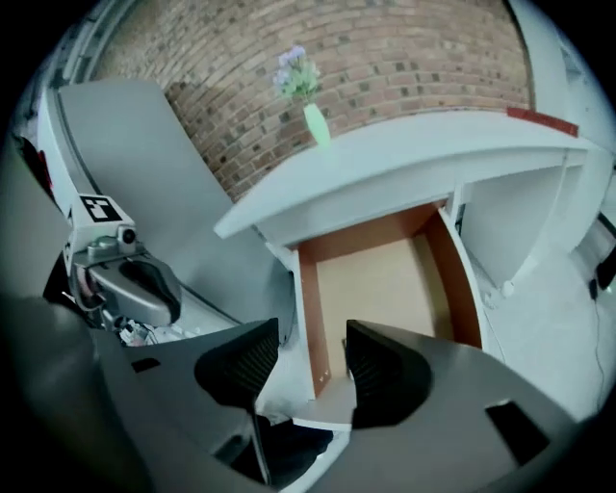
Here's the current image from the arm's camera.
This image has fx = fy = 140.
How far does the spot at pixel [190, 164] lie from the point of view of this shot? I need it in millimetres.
The spot at pixel [190, 164] sits about 497 mm away.
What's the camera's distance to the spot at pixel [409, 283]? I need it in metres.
Around 0.291 m.
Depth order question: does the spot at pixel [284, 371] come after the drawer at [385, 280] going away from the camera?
Yes.
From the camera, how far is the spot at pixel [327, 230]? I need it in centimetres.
It's roughly 23.2 cm from the lens.
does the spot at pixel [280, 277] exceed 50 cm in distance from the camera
Yes.
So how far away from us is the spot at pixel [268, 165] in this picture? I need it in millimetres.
It's 671 mm away.
